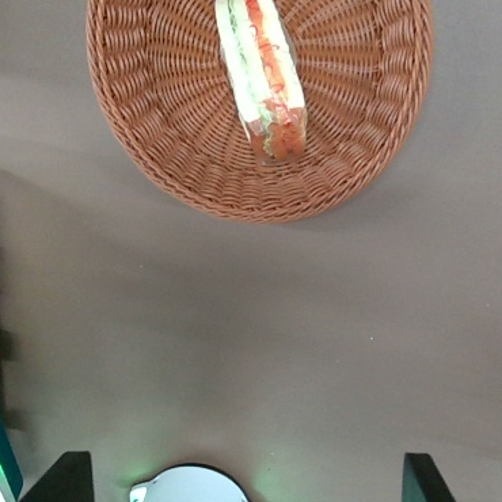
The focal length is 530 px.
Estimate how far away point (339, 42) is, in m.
0.47
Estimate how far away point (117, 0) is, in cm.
44.7
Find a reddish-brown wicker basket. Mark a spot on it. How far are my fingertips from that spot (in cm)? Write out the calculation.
Where the fingertips would meet: at (252, 460), depth ≈ 16.3 cm
Reddish-brown wicker basket: at (356, 14), depth ≈ 46.2 cm
Ahead = object depth - fingertip depth = 46.2 - 16.3 = 29.9 cm
Right of the fingertips ≈ 6.9 cm
Down from the fingertips ≈ -29.8 cm
Distance = √(ahead² + right² + down²) = √(29.9² + 6.9² + (-29.8)²) = 42.8 cm
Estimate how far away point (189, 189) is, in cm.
49.8
